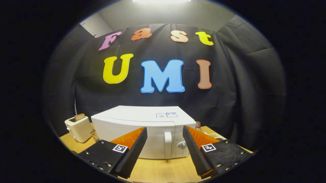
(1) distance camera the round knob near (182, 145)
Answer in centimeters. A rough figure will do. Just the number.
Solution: 24
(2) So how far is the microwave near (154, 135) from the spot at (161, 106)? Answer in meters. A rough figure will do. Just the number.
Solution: 0.38
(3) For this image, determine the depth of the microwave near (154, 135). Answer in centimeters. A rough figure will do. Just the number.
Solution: 23
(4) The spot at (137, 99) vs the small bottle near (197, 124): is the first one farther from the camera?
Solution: Yes
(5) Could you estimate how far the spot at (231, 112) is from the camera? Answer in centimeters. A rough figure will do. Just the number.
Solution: 59
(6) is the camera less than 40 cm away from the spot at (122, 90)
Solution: No
